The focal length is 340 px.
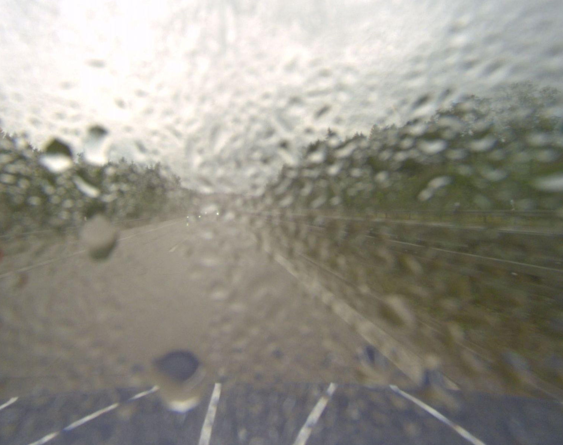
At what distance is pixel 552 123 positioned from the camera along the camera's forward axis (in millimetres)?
77204

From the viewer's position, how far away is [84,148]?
59.0 meters

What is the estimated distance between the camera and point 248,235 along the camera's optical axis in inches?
802

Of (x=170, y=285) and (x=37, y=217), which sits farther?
(x=37, y=217)

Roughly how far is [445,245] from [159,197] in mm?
61566

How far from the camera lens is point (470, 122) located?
269ft

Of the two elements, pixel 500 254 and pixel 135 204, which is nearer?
pixel 500 254

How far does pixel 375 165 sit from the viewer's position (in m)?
74.8

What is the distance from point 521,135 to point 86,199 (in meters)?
85.0

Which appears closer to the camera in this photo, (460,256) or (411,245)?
(460,256)

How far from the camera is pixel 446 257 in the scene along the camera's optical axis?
6.52 metres

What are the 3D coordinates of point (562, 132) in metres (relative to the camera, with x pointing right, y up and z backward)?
(55.38, 18.44, -80.66)

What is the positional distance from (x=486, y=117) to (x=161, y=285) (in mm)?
92340

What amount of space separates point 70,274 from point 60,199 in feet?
55.5

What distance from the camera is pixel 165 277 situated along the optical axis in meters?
7.82

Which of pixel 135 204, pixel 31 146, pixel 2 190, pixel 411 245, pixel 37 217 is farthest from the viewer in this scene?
pixel 31 146

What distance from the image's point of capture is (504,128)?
270 feet

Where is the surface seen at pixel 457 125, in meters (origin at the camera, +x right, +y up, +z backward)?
(36.79, 21.16, -81.88)

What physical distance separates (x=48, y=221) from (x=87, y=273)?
1661cm

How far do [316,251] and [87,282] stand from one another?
23.8ft

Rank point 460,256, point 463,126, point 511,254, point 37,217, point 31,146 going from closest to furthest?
point 511,254 < point 460,256 < point 37,217 < point 31,146 < point 463,126

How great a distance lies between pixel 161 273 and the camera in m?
8.01

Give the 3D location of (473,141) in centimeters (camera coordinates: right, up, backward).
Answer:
(4107, 1807, -8417)
